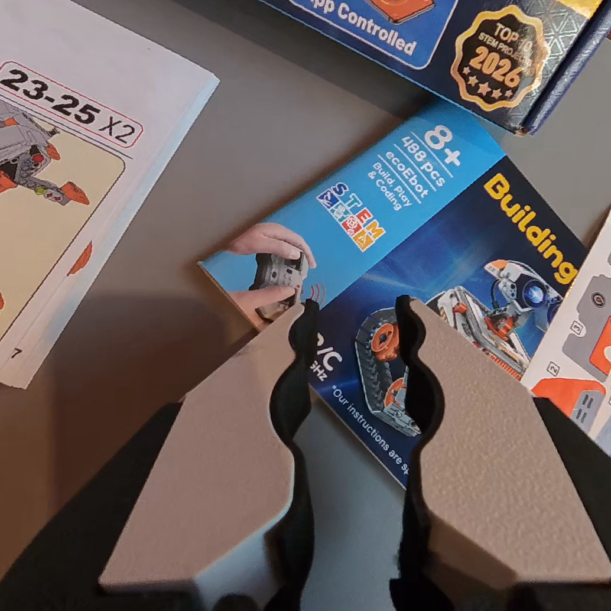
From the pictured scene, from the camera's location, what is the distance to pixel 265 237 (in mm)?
162

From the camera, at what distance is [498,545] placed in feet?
0.202

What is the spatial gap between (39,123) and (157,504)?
141 millimetres

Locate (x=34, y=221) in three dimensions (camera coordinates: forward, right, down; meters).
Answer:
(0.157, -0.079, -0.024)

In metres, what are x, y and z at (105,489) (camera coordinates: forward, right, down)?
(0.078, -0.031, 0.030)

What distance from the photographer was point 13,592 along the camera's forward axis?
2.53 inches

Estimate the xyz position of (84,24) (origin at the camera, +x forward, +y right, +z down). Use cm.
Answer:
(18.4, -7.3, -9.5)

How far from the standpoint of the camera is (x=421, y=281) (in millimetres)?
168

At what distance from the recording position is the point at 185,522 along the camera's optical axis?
0.071 meters

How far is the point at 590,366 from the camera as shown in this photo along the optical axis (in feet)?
0.547

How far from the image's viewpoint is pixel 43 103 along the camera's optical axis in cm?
17.1

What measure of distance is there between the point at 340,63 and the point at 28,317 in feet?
0.480

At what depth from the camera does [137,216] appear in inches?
6.43

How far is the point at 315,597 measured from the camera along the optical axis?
5.14 inches

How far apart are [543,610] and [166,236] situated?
14.4cm
